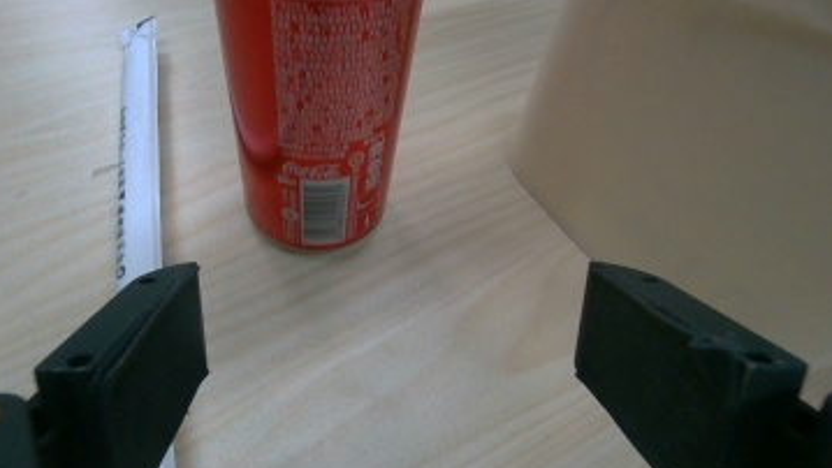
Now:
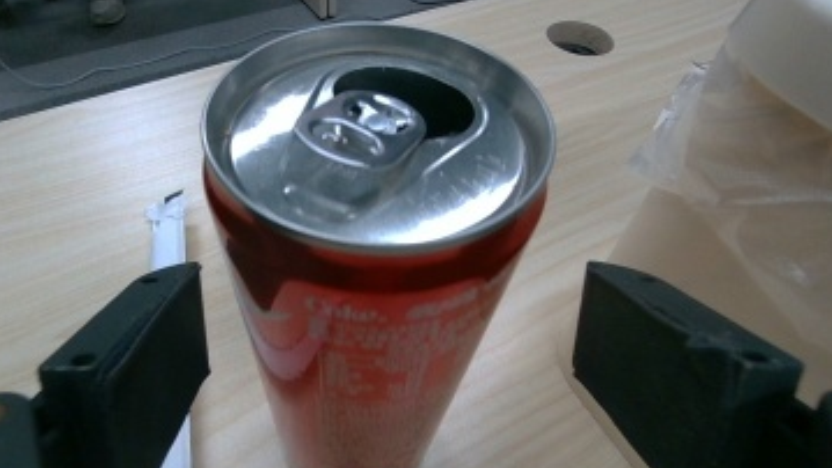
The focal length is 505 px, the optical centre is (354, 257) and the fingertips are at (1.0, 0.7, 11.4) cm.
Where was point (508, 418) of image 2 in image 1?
[460, 200]
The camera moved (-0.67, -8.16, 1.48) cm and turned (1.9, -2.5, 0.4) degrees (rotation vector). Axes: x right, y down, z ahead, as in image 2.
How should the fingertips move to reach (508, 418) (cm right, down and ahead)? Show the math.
Same point in image 1: (460, 200)
Lens distortion: small
Corrected for the turn = (460, 200) rotated by (-1.9, 2.5, -0.4) degrees = (483, 216)
Shift in y = 216 - 418 = -202 px
Pixels from centre = 216 - 257 = -41 px
Depth = (focal length × move down - pixels from centre × move ahead) / shift = (505 × (-8.16) - (-41) × 1.48) / (-202) = (-4120.8 - (-60.68)) / (-202) = -4060.12 / (-202) = 20.1 cm
Right of the camera = (x - centre x) × depth / focal length = (508 - 354) × 20.1 / 505 = 6.1 cm
Down from the camera = (y - centre y) × depth / focal length = (418 - 257) × 20.1 / 505 = 6.4 cm
Offset = (right, down, depth) - fingertips = (6.1, 6.4, 20.1) - (1.0, 0.7, 11.4) = (5.1, 5.7, 8.7) cm
Between the fingers? no
